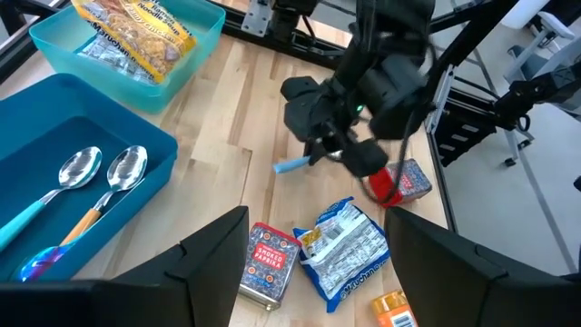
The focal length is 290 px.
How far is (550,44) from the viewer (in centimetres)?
186.7

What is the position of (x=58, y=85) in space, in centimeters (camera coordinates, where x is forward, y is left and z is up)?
(36.9, 29.8, 10.2)

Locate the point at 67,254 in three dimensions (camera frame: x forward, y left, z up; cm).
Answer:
(27.3, 21.2, -8.3)

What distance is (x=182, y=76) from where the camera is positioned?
18.79 inches

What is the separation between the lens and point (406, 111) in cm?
29.4

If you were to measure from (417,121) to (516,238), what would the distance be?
78.11 inches

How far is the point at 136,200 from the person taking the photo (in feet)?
1.124

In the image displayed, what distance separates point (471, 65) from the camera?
9.495ft

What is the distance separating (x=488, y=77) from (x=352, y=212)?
3070 millimetres

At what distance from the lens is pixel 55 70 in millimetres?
425

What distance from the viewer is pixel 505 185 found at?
203.5 cm

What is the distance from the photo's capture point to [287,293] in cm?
37.1

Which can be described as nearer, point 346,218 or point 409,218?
point 409,218

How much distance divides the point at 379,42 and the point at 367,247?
26.1 centimetres

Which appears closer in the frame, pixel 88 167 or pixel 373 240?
pixel 88 167

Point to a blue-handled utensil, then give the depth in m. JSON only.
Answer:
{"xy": [290, 165], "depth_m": 0.454}

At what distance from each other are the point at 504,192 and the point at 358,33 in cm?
219.0

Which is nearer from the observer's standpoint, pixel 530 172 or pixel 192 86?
pixel 192 86
